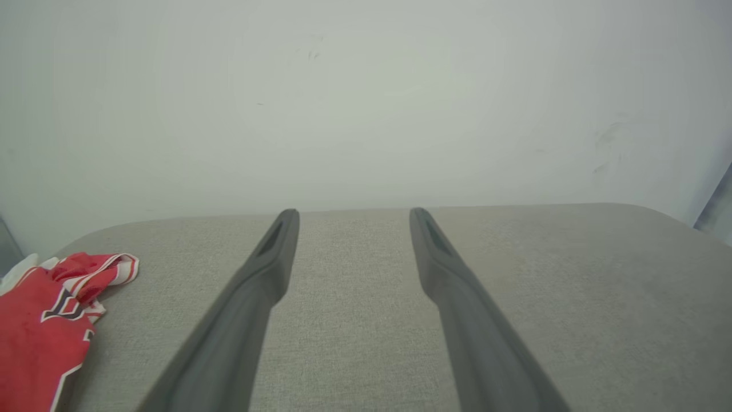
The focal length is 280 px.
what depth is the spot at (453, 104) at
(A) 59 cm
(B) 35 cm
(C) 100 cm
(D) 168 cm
(A) 59 cm
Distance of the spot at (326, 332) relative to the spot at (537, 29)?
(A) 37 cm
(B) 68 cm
(B) 68 cm
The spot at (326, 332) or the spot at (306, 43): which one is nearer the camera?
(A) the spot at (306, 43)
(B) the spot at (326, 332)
(B) the spot at (326, 332)
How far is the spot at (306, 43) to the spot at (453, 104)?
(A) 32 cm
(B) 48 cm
(A) 32 cm
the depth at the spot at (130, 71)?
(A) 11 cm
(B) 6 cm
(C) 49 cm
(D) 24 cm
(C) 49 cm
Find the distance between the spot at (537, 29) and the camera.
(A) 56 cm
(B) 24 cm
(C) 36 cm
(A) 56 cm
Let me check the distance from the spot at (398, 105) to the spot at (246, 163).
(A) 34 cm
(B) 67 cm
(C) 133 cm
(A) 34 cm
